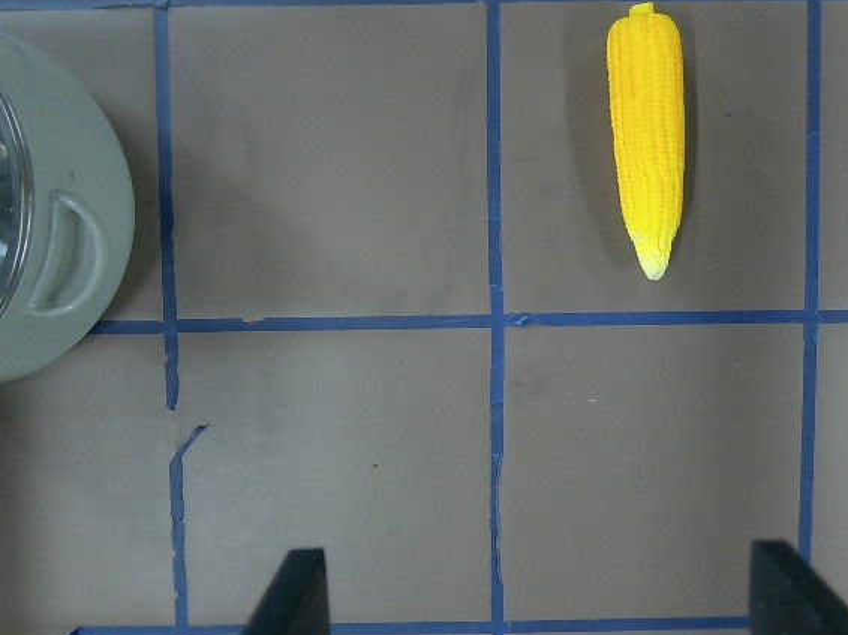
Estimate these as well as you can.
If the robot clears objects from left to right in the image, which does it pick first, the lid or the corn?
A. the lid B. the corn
A
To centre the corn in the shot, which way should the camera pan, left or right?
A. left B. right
B
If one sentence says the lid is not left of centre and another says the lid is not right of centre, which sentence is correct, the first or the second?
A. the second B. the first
A
